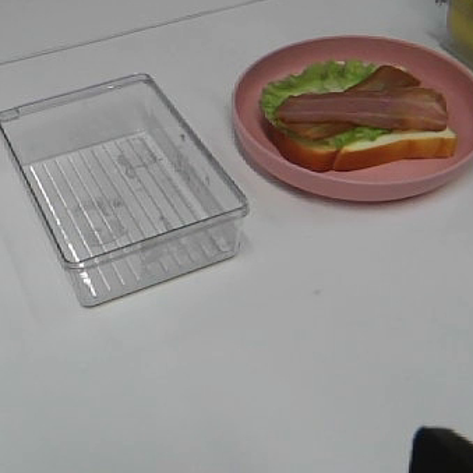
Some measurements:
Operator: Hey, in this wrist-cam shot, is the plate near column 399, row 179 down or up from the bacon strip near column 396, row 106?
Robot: down
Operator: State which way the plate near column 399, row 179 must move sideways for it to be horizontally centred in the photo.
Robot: left
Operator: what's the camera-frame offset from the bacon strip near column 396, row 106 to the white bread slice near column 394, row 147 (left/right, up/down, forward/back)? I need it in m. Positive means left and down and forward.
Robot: 0.003, 0.033, -0.005
